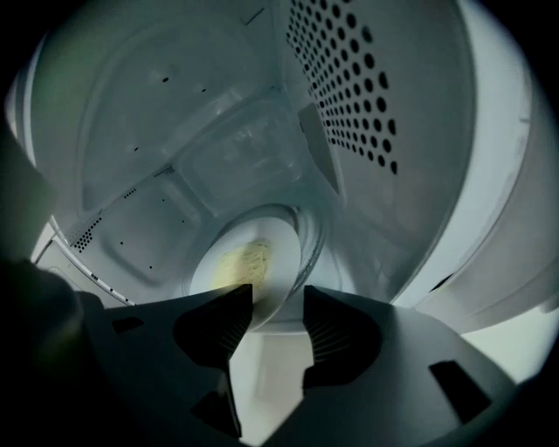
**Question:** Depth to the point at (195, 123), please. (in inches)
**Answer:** 6.2 in

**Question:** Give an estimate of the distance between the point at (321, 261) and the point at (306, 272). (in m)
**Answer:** 0.020 m

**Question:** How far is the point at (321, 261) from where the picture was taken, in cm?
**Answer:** 13.1 cm

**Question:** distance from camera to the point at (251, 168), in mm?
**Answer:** 264 mm

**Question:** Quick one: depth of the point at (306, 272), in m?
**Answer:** 0.129 m

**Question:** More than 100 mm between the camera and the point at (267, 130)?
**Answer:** Yes

